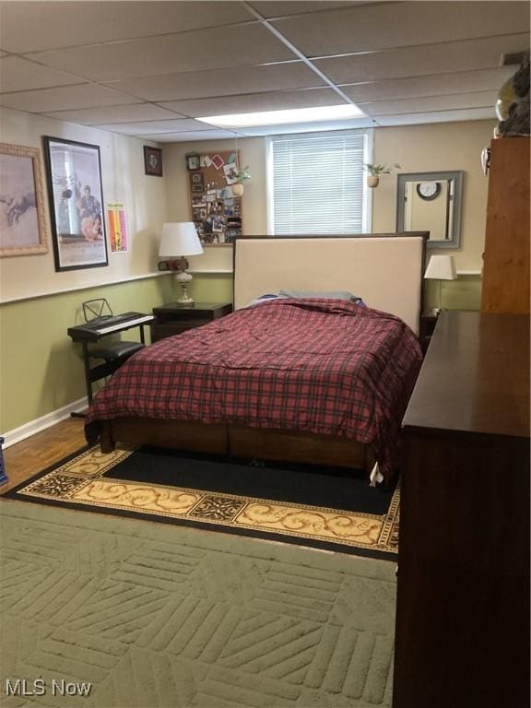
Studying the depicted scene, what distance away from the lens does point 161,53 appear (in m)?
2.54

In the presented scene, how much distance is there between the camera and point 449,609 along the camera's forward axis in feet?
3.93

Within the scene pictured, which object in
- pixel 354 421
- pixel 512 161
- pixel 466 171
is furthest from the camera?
pixel 466 171

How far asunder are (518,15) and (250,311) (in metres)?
2.87

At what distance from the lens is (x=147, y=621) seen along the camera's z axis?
204cm

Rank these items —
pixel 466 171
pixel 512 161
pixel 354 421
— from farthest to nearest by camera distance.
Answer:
pixel 466 171
pixel 354 421
pixel 512 161

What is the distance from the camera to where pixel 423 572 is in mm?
1201

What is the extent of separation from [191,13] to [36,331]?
8.39 feet

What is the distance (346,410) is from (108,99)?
2357mm

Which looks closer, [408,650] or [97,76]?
[408,650]

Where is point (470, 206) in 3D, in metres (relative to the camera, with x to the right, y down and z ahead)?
(1.74, -1.25, 4.74)

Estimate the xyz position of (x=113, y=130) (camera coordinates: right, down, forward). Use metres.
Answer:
(-1.24, -1.83, 4.57)

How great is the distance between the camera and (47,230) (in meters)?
3.99

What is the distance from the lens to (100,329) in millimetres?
4121

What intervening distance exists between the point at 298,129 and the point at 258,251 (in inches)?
44.0

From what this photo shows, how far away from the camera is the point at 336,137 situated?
5.00 meters

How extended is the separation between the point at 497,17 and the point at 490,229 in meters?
0.81

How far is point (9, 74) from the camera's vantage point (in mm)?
2803

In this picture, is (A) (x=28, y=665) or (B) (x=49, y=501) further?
(B) (x=49, y=501)

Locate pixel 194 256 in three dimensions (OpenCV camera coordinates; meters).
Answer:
(-0.71, -0.98, 5.66)

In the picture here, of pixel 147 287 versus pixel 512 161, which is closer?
pixel 512 161

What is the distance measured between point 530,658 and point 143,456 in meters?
2.62

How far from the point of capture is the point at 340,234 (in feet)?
16.6
